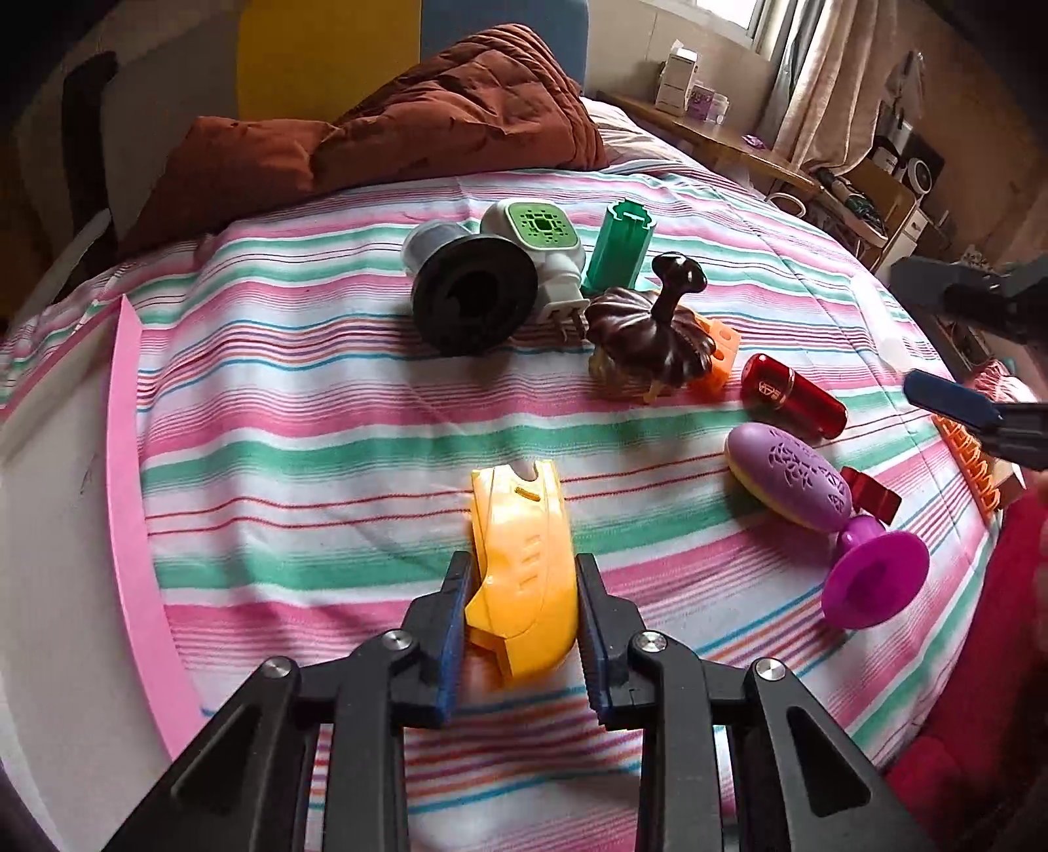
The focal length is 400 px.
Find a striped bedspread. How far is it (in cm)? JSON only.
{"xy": [311, 451], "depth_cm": 14.5}
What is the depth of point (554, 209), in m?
0.195
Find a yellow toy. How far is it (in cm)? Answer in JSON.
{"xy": [522, 613], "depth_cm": 9.6}
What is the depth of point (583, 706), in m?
0.107
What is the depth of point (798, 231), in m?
0.406
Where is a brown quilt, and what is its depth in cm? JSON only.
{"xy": [442, 137], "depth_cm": 26.2}
